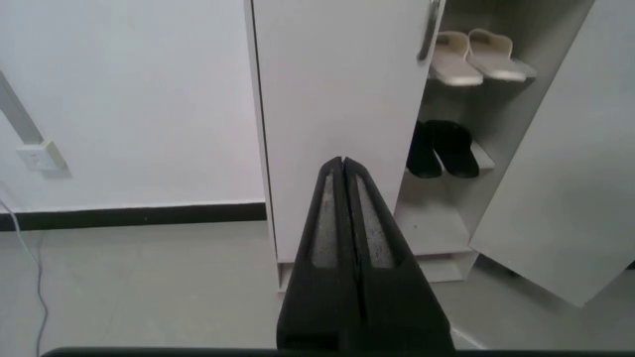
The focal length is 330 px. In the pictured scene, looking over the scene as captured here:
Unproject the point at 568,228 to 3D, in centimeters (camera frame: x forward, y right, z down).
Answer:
(63.5, 49.9, 8.9)

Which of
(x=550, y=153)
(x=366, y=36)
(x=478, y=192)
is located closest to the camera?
(x=366, y=36)

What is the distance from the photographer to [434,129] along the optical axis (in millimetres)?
787

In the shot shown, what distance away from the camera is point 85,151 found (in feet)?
2.752

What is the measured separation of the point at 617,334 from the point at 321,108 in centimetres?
96.1

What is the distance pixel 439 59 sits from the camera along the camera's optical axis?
1.809ft

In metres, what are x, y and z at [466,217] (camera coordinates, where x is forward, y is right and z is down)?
(0.852, 0.397, 0.090)

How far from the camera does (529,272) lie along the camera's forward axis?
739mm

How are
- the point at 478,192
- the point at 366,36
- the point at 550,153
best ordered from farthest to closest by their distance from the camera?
the point at 478,192
the point at 550,153
the point at 366,36

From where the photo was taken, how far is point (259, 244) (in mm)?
965

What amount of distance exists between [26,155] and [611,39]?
3.984 feet

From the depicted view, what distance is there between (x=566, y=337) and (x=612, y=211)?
423 mm

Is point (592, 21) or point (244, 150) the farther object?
point (244, 150)

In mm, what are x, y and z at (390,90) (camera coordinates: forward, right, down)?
(484, 111, -139)

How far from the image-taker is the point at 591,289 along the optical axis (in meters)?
0.665

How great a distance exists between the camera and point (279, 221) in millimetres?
646

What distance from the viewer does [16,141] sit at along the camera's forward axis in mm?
803

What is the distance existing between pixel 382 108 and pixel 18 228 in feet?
3.639

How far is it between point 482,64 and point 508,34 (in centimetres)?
19.4

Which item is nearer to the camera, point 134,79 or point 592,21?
point 592,21

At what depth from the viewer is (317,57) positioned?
0.443m

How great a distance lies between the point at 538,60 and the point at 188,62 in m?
0.704

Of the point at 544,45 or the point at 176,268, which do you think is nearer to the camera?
the point at 544,45
